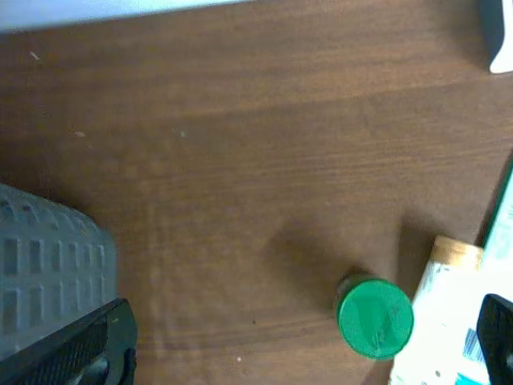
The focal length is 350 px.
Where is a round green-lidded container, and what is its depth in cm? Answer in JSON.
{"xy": [375, 319], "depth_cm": 30.0}
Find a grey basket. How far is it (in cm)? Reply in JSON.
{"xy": [41, 250], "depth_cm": 25.7}
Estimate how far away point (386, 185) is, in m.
0.402
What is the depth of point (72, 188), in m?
0.408
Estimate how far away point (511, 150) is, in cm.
40.6
